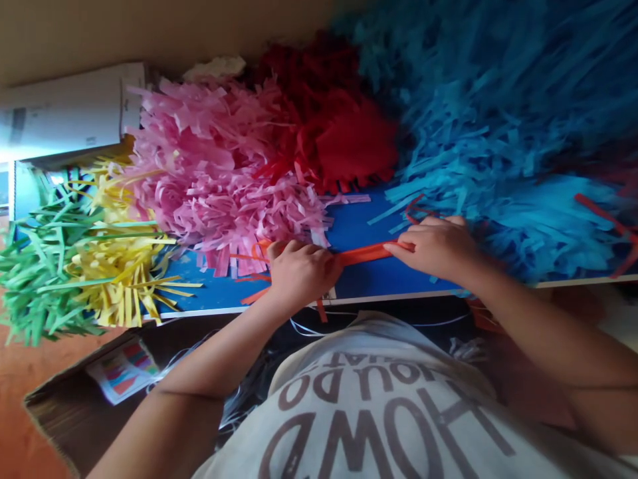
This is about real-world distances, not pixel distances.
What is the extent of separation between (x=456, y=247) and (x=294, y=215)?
0.762 feet

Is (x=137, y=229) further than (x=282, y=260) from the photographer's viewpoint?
Yes

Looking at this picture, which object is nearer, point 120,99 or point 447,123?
point 447,123

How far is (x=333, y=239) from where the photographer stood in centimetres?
34.1

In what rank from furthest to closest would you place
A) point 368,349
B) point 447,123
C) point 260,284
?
point 260,284 > point 368,349 > point 447,123

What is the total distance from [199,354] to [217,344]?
0.035 metres

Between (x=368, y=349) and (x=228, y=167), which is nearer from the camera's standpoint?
(x=368, y=349)

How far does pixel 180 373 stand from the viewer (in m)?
0.269

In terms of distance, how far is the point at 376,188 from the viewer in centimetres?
33.8

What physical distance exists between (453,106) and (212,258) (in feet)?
1.453

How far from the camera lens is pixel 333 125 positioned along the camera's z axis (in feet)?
0.997

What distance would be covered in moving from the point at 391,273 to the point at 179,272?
0.359 metres

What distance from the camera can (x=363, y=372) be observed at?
224mm

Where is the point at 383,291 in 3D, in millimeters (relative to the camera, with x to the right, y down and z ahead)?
(100, 106, 318)

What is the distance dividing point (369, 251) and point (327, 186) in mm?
155

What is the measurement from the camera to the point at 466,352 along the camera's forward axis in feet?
1.124

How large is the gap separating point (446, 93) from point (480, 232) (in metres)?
0.236

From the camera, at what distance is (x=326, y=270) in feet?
0.951

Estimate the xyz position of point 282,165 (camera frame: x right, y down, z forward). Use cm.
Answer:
(-5.6, -15.3, 33.0)

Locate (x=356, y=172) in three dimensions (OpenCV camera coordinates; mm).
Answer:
(59, -140, 326)

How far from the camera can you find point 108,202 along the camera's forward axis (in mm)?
354

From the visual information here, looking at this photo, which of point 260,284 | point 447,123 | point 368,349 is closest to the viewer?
point 447,123

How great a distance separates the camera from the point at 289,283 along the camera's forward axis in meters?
0.274
